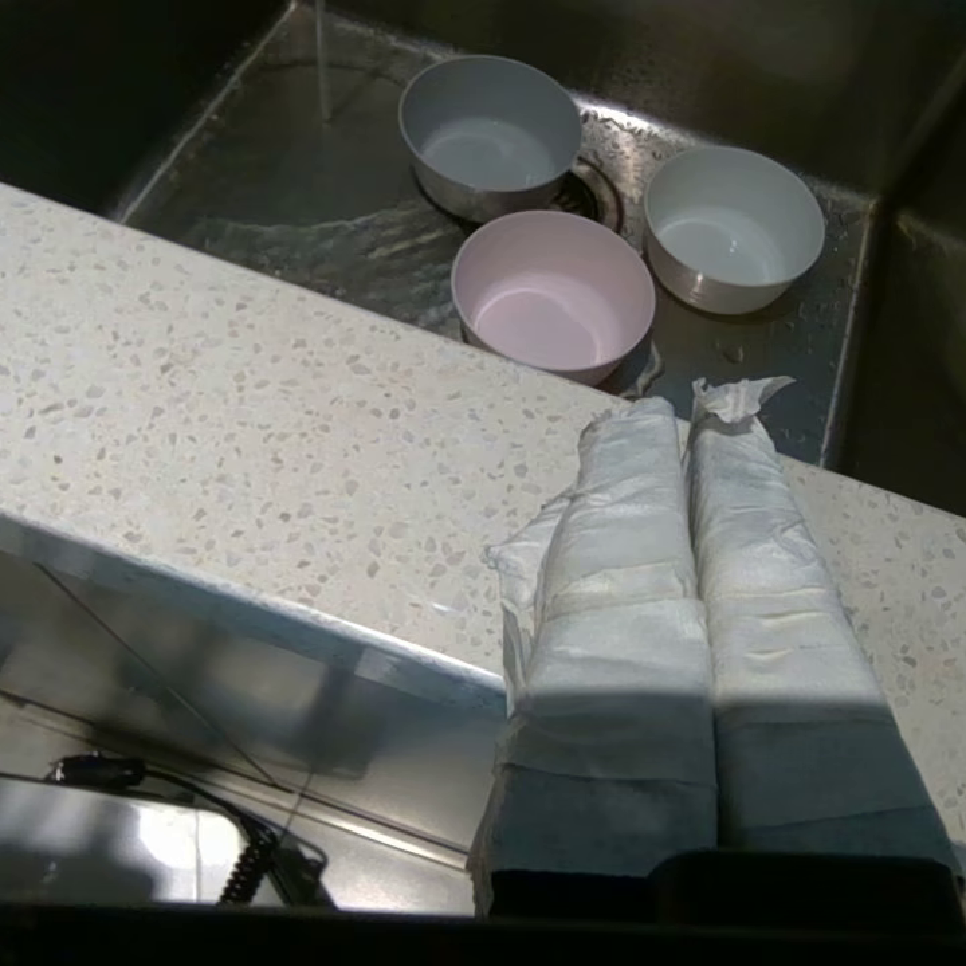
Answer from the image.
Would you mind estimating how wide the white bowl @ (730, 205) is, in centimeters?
Just about 12 centimeters.

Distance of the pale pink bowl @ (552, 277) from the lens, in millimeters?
About 558 millimeters.

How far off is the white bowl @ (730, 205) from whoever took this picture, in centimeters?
61 centimeters or so.

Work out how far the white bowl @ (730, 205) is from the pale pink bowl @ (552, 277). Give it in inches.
About 6 inches.

